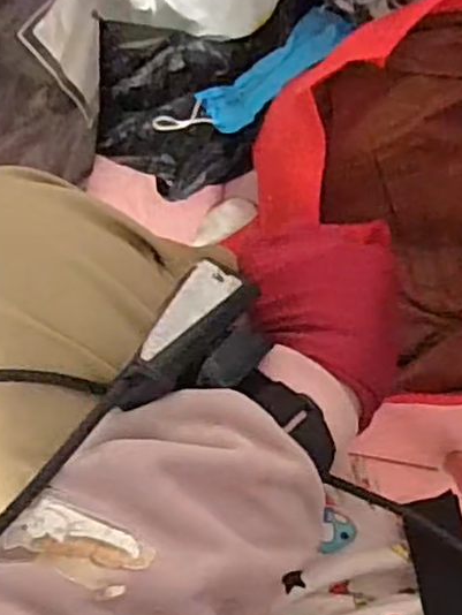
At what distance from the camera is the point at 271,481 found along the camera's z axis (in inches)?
10.71

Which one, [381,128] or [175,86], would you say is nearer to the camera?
[381,128]

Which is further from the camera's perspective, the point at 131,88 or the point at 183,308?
the point at 131,88

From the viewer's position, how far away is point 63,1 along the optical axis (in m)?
0.562

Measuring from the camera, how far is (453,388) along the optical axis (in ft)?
1.595

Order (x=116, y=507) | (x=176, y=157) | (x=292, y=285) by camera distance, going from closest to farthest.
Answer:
1. (x=116, y=507)
2. (x=292, y=285)
3. (x=176, y=157)

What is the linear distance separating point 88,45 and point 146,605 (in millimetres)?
503

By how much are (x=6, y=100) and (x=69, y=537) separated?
0.407 metres

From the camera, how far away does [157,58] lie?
0.749 m

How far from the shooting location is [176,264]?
561 mm

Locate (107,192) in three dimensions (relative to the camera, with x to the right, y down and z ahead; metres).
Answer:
(-0.121, -0.114, 0.774)

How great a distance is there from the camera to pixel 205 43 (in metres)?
0.724

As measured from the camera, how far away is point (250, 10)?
69.3cm

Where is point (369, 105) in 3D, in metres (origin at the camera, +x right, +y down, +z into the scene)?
(0.084, -0.122, 0.455)

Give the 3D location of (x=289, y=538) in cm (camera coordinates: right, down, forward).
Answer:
(2.2, 8.5, 28.2)

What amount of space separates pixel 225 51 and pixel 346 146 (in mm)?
300

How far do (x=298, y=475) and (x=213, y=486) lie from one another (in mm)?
32

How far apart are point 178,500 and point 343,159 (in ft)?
0.926

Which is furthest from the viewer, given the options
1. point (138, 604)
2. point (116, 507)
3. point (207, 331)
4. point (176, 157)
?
point (176, 157)

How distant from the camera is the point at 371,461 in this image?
0.723 m

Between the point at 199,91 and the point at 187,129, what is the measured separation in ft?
0.124

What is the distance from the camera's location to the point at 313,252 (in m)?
0.360

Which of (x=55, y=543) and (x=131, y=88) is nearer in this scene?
(x=55, y=543)
